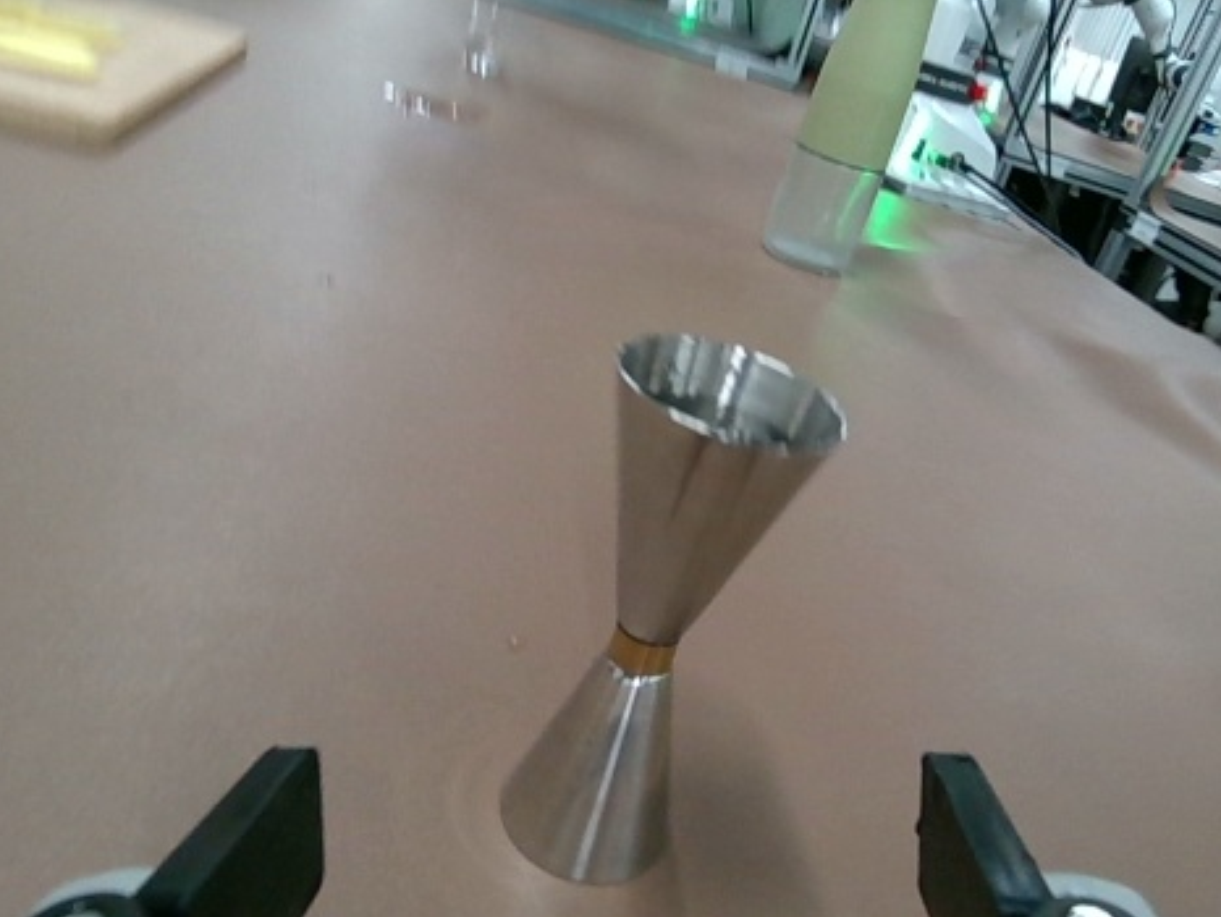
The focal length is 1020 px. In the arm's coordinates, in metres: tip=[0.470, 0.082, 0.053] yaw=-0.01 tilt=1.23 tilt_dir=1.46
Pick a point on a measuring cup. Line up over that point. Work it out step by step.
Measuring cup: pixel (669, 588)
Going straight down, the gripper lands: below the picture
Error right in the picture: about 0.007 m
Error up in the picture: about 0.058 m
Picture right, in the arm's axes = (cos(yaw), sin(yaw)) = (cos(-0.01), sin(-0.01)) = (1.000, -0.010)
Picture up, in the arm's axes = (-sin(yaw), cos(yaw)) = (0.010, 1.000)
Move = error right * picture right + error up * picture up = 0.007 * (1.000, -0.010) + 0.058 * (0.010, 1.000) = (0.008, 0.058) m
Goal = tip + move = (0.470, 0.082) + (0.008, 0.058) = (0.478, 0.140) m
Distance to move = sqrt(0.008^2 + 0.058^2) = 0.059 m
Lined up already (within 0.02 m)? 0.059 >= 0.02, so no
